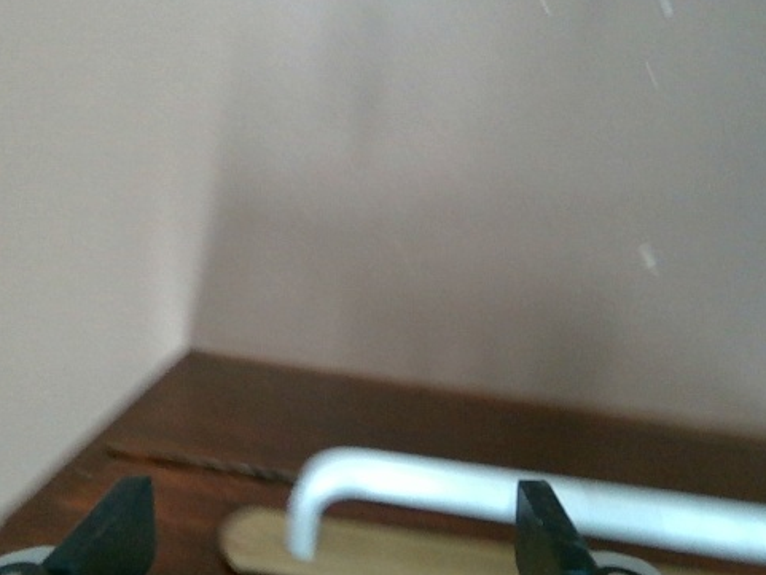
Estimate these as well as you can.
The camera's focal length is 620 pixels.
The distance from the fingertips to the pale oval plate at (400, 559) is 4.6 centimeters.
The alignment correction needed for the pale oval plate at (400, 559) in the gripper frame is 1.9 centimeters to the right and 3.0 centimeters down.
